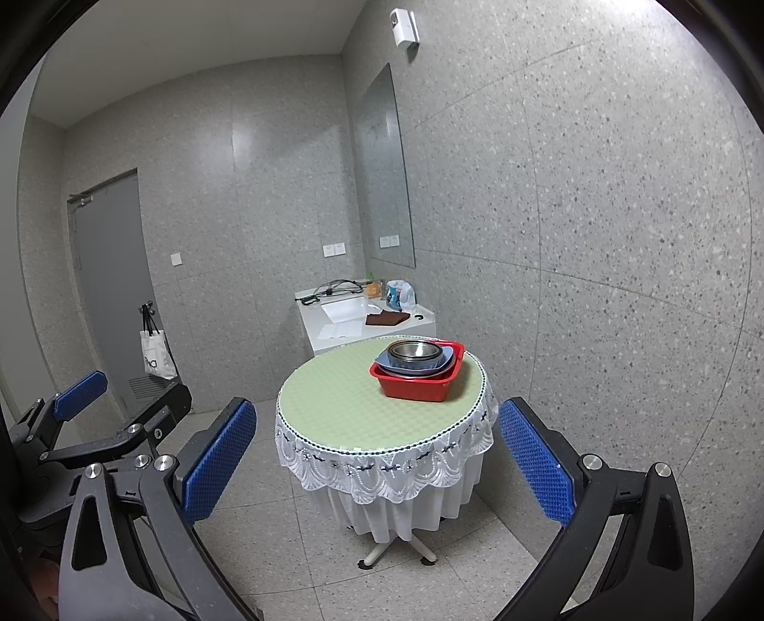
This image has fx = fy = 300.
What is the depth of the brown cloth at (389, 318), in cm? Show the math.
Real span ~ 22.3 cm
Opposite edges: (366, 318), (408, 318)
Span in pixels = 408 - 366 = 42 px
Distance = focal length * real span / span in pixels = 300 * 22.3 / 42 = 159.3 cm
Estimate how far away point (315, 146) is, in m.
1.988
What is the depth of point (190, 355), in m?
2.077
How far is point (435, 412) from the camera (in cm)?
65.8
